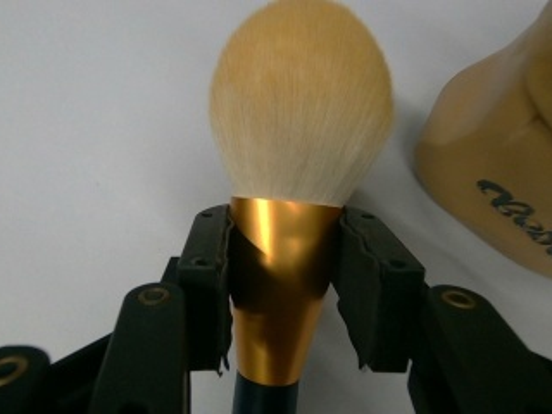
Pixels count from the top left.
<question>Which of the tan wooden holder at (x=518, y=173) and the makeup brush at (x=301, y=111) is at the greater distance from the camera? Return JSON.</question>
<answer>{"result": "tan wooden holder"}</answer>
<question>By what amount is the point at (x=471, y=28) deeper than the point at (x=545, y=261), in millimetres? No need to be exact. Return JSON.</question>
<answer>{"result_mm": 40}</answer>
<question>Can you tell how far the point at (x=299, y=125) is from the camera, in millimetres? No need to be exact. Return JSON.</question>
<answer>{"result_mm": 73}</answer>
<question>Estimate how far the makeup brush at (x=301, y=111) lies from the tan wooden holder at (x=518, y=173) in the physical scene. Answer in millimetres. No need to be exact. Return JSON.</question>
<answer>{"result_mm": 63}</answer>
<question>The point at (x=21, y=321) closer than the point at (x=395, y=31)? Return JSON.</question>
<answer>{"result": true}</answer>
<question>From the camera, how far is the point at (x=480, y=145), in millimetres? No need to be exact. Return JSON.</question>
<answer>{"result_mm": 105}</answer>
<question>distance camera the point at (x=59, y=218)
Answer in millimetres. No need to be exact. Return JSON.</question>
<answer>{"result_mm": 145}</answer>
